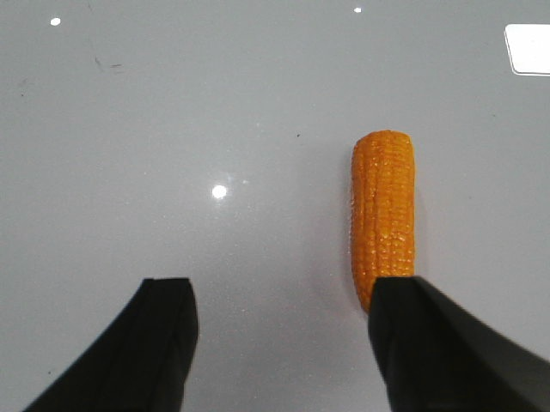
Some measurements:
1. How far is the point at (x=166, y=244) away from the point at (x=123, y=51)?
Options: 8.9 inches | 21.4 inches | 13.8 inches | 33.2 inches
8.9 inches
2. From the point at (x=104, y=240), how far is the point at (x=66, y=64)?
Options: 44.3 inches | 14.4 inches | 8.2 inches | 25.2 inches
8.2 inches
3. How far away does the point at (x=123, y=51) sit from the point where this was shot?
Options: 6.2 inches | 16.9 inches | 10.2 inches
16.9 inches
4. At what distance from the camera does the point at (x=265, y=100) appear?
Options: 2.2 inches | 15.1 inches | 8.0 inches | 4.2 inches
15.1 inches
